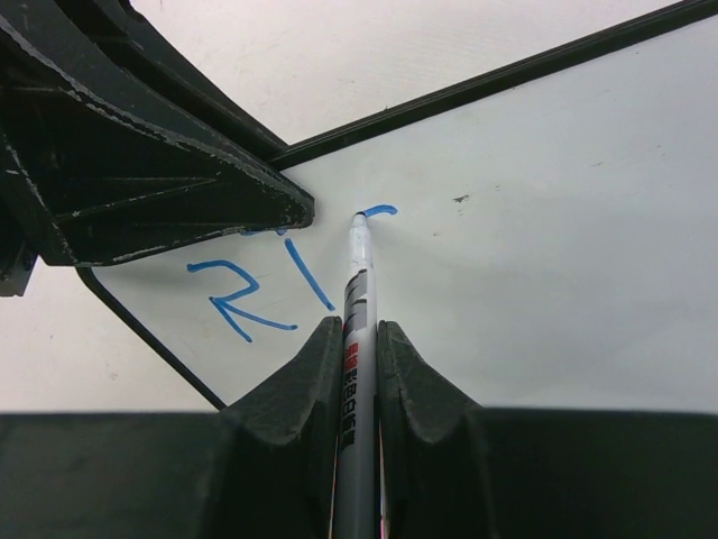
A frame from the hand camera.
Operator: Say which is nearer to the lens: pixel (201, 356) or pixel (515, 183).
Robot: Pixel (515, 183).
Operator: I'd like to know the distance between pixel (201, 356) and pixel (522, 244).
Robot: About 15.5 centimeters.
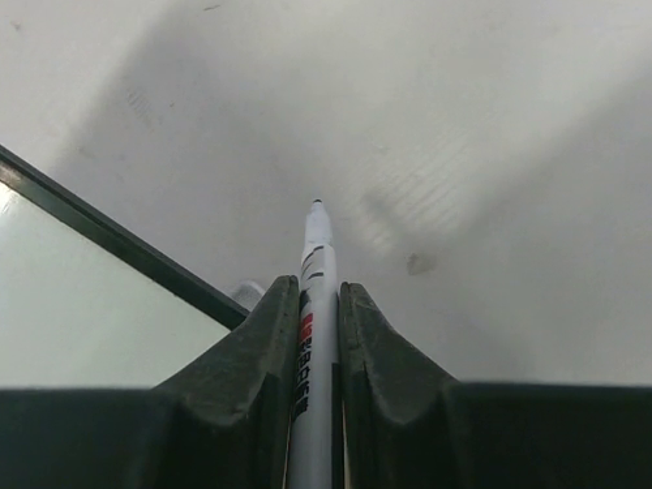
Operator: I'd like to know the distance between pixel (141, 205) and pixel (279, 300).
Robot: About 15.5 centimeters.
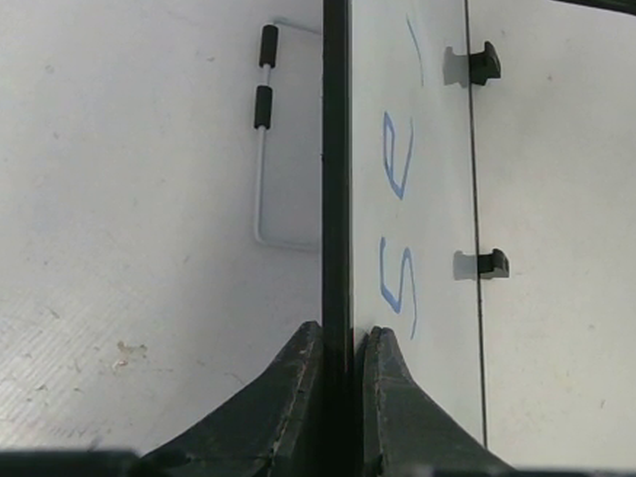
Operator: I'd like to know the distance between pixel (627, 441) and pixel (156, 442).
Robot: About 34.2 centimeters.
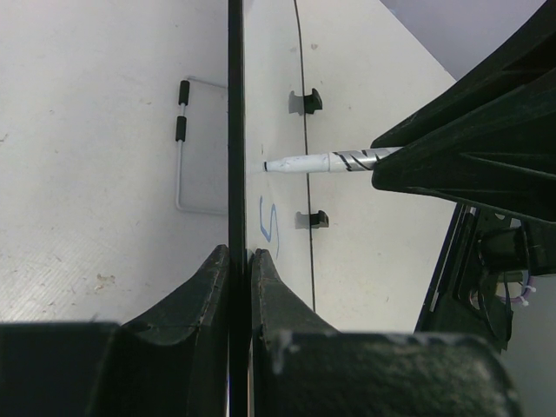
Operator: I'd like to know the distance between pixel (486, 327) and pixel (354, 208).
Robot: About 27.2 centimeters.
